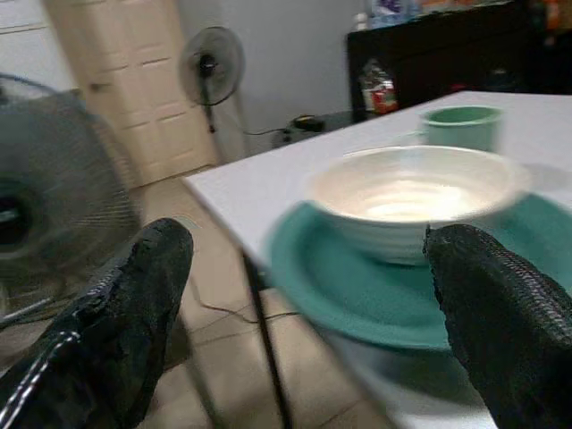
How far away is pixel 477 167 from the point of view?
0.920 ft

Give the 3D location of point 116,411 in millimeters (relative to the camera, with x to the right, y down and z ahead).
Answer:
(-29, 34, 62)

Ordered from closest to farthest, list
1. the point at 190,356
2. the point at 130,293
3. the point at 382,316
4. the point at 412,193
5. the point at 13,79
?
the point at 130,293, the point at 382,316, the point at 412,193, the point at 13,79, the point at 190,356

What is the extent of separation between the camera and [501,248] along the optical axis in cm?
7.7

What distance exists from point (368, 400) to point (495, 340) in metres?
0.140

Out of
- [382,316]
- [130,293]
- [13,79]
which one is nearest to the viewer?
[130,293]

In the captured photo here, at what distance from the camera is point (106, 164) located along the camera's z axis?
60.4 cm

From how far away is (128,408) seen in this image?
6.5 centimetres

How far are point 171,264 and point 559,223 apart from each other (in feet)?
0.880

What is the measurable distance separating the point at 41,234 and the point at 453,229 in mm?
672

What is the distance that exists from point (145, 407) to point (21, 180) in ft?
2.077

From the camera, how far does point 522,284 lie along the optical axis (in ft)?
0.216

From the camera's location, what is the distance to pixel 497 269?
0.232 ft

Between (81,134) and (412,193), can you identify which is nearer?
(412,193)

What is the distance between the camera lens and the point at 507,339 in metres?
0.066

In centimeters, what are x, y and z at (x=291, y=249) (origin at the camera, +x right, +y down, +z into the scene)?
(0.6, 2.9, 27.7)

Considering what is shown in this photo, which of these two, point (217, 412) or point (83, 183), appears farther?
point (217, 412)

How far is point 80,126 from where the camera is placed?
0.579 m

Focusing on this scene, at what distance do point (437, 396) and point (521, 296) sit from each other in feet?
0.478

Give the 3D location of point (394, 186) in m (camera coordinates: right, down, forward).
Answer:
(0.096, -0.022, 0.313)

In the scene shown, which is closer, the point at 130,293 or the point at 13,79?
the point at 130,293

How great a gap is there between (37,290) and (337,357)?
25.96 inches

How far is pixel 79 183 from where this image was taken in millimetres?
595
